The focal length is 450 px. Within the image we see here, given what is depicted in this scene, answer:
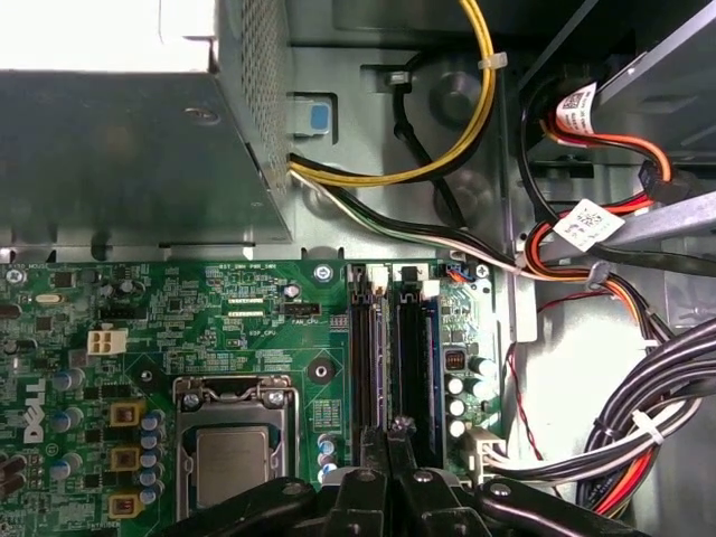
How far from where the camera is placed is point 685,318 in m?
0.16

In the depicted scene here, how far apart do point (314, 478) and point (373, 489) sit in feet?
0.36

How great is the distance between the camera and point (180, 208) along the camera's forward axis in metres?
0.14

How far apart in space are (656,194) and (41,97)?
155 mm

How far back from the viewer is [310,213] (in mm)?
212

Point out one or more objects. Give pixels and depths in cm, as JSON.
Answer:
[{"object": "processor socket", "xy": [229, 459], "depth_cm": 18.5}, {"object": "metal power supply box", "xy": [113, 157], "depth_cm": 9.0}]

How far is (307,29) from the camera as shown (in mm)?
207

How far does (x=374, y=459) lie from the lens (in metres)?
0.12

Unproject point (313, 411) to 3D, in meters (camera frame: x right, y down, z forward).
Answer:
(-0.019, 0.060, 0.195)

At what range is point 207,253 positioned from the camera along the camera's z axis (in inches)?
7.88

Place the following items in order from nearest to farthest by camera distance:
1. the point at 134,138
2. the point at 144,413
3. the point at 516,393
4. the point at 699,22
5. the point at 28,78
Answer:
the point at 28,78 → the point at 134,138 → the point at 699,22 → the point at 144,413 → the point at 516,393

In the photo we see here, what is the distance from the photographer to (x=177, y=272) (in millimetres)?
196

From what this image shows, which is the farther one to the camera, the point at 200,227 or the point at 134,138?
the point at 200,227

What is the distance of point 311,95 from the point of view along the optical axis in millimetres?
219

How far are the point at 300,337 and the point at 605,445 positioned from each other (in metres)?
0.12

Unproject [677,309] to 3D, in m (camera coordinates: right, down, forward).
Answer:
(0.120, 0.013, 0.163)

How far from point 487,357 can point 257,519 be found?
0.14 m

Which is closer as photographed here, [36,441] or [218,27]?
[218,27]
